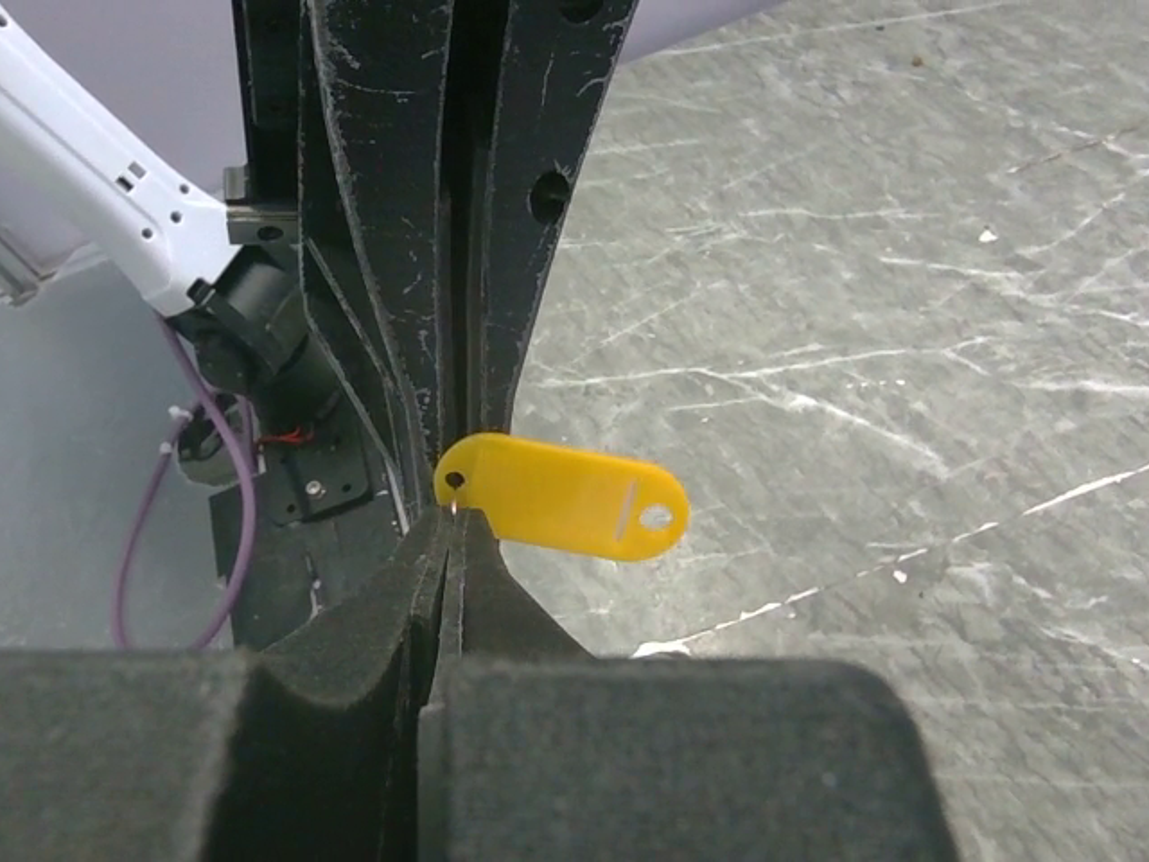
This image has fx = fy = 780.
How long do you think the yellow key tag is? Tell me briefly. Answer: The actual length of the yellow key tag is close to 2 in.
